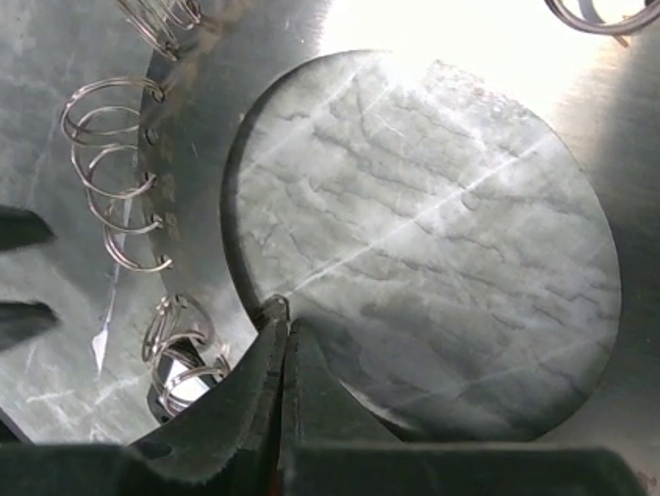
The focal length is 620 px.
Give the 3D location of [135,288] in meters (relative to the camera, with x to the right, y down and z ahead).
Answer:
(-0.059, 0.012, 0.185)

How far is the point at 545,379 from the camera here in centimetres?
11.7

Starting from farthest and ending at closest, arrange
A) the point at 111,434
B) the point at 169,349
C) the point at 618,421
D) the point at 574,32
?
the point at 111,434 > the point at 169,349 > the point at 618,421 > the point at 574,32

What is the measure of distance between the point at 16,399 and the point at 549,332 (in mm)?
258

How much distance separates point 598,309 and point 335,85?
62 millimetres

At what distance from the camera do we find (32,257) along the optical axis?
0.702 feet

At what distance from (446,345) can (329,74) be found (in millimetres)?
59

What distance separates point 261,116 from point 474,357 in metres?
0.066

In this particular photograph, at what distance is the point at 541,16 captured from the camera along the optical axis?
92 mm

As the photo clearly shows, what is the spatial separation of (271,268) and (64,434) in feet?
0.575

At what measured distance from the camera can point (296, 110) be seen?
124mm

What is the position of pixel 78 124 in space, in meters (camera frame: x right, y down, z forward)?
(-0.069, -0.034, 0.167)

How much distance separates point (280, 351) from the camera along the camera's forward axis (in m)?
0.120

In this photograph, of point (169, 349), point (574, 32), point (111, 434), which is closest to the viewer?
point (574, 32)

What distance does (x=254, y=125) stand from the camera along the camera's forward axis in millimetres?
132

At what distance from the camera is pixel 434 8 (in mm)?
101

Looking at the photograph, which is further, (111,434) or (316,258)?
(111,434)

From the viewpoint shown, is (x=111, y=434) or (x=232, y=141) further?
(x=111, y=434)

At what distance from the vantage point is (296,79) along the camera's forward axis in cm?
12.1

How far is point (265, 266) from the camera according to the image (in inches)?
5.84

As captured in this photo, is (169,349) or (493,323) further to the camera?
(169,349)

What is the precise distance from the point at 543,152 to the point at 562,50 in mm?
16

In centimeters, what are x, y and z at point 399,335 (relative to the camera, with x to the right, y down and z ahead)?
(1.5, 1.9, 13.3)
